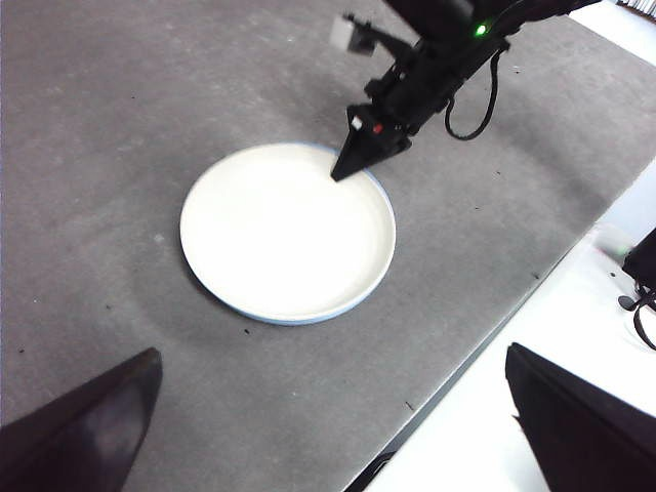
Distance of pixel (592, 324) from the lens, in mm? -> around 484 mm
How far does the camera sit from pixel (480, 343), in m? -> around 0.457 m
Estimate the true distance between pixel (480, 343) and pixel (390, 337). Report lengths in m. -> around 0.091 m
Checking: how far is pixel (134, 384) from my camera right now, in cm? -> around 10.7 cm
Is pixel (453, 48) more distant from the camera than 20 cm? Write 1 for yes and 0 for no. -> 1
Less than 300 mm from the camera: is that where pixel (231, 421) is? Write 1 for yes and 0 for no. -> 0
